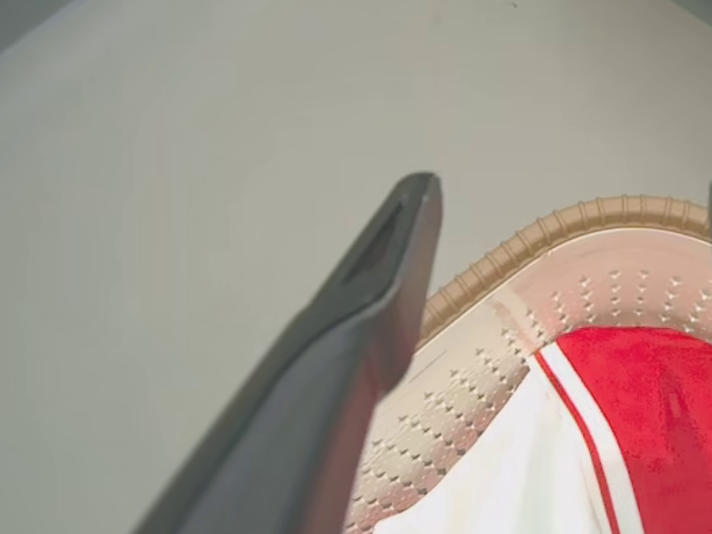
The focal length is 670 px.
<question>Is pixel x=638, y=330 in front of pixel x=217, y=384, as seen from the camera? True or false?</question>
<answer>true</answer>
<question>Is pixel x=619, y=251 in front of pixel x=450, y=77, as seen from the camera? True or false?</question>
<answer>true</answer>
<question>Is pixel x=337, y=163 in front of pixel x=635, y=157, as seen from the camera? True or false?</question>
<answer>false</answer>
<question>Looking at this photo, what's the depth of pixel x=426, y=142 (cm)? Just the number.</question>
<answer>41.9</answer>
